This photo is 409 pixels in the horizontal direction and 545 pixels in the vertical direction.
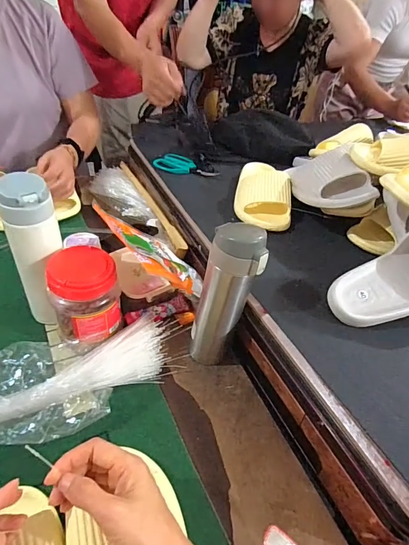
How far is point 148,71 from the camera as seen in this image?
0.816 metres

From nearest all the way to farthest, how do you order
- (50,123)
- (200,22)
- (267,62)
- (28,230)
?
1. (28,230)
2. (50,123)
3. (200,22)
4. (267,62)

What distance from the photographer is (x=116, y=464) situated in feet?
1.040

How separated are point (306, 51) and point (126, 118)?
24.14 inches

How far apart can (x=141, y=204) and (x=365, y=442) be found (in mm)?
667

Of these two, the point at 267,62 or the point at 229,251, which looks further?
the point at 267,62

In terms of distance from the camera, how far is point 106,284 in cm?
49.2

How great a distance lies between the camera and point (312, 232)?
64.0cm

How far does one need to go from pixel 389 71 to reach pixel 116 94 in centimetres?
101.3

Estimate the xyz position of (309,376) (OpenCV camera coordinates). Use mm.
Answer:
(127, 124, 421)

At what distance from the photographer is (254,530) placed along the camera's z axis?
0.388 meters

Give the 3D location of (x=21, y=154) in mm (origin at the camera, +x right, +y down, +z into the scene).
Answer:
(-464, -301, 944)

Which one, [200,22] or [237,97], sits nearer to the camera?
[200,22]

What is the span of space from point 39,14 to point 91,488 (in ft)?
3.277

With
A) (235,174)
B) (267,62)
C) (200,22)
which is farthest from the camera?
(267,62)

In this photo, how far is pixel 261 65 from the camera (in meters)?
1.150

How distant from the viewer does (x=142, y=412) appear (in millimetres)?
477

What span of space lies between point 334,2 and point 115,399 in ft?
3.564

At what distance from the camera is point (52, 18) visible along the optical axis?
87.1cm

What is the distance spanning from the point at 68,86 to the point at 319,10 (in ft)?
2.506

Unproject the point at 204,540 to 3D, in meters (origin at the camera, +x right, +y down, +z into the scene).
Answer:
(0.000, 0.279, 0.373)

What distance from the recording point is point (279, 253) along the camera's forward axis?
598 mm

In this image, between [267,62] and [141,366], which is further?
[267,62]
